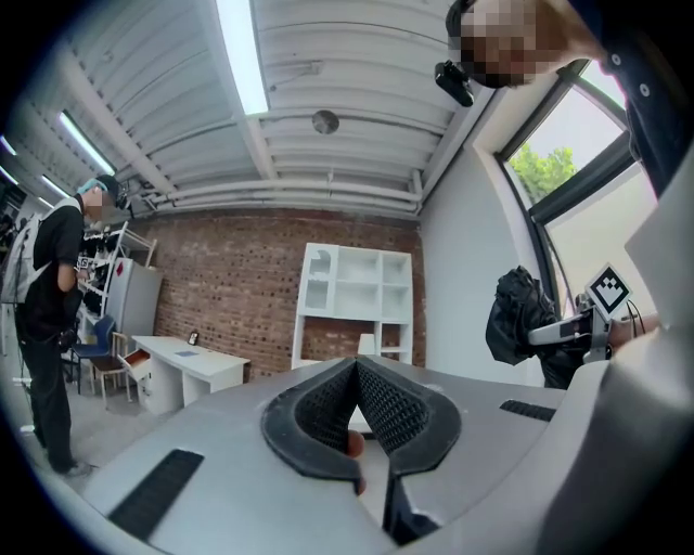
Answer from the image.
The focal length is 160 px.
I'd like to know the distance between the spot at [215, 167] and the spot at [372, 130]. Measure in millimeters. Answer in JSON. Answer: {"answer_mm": 1973}
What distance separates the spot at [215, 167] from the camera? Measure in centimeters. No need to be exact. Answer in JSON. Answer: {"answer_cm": 152}
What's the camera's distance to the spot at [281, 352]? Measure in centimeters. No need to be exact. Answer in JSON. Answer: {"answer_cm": 148}
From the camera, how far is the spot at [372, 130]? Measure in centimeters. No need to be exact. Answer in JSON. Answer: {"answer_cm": 125}
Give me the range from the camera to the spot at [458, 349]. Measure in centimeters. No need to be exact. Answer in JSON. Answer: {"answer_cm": 114}
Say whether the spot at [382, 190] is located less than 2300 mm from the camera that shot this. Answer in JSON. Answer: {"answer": true}
